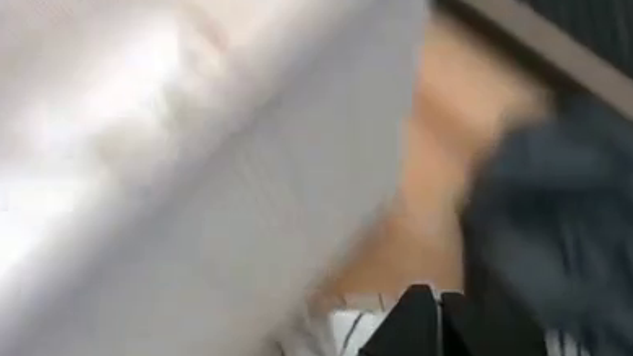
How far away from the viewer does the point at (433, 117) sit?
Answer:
Roughly 36 cm
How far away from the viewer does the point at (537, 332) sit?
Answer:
Roughly 25 cm
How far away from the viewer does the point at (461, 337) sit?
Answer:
Roughly 8 cm
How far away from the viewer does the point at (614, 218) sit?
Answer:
Roughly 27 cm
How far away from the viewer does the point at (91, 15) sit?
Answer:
Roughly 40 cm
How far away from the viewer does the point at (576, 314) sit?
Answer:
Roughly 24 cm
